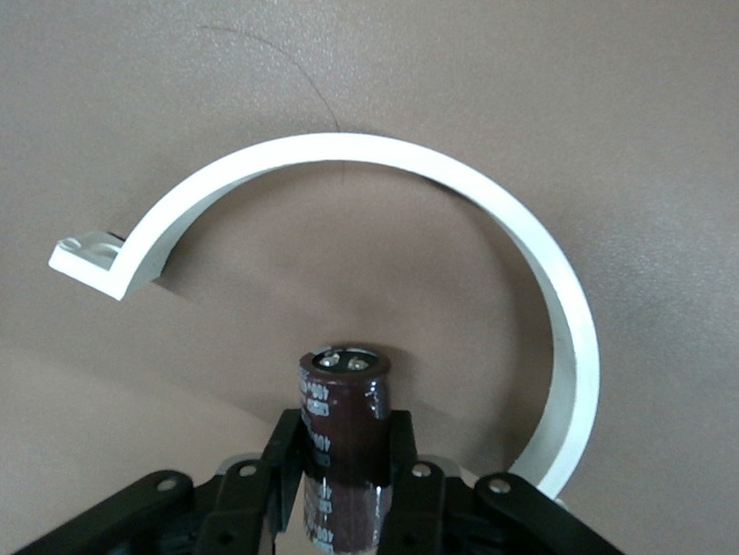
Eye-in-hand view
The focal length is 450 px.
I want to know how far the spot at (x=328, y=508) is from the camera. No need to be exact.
14 centimetres
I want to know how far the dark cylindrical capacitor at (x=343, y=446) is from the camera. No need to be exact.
14 centimetres
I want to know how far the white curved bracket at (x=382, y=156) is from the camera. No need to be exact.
12 centimetres
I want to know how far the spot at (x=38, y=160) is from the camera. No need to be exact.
15 centimetres
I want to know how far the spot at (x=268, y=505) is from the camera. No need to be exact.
10 centimetres
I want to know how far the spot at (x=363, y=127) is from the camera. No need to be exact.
14 centimetres
